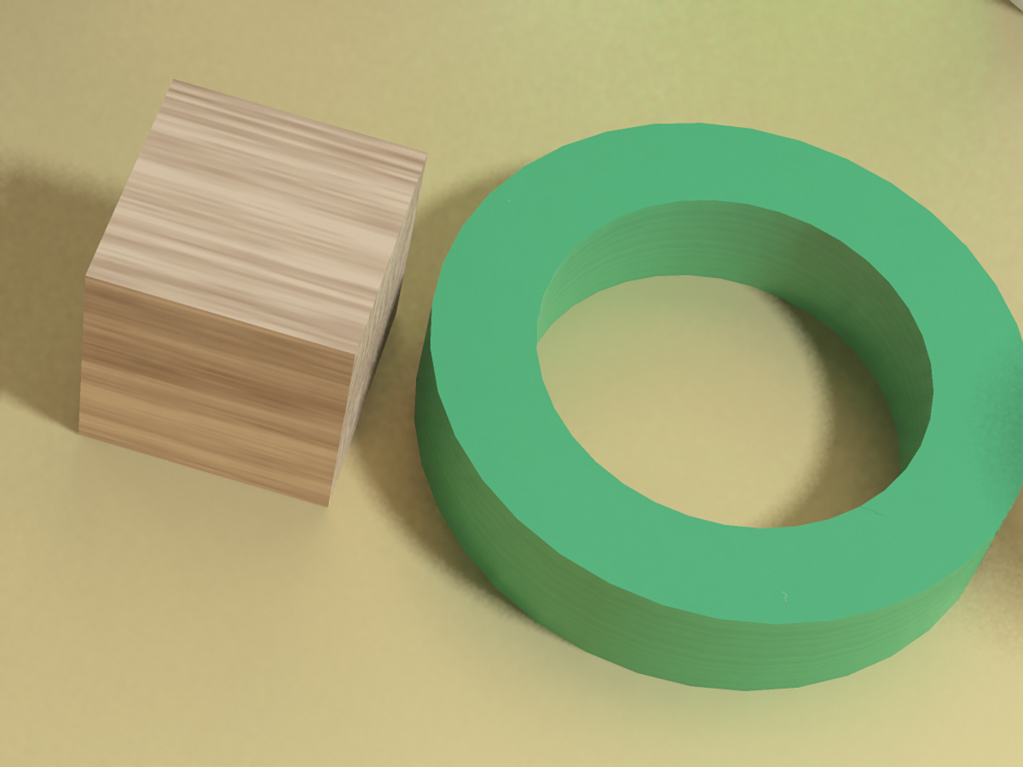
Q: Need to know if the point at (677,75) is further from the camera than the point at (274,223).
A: Yes.
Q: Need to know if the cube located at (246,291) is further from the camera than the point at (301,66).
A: No.
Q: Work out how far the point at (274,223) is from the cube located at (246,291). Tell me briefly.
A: Around 16 mm.
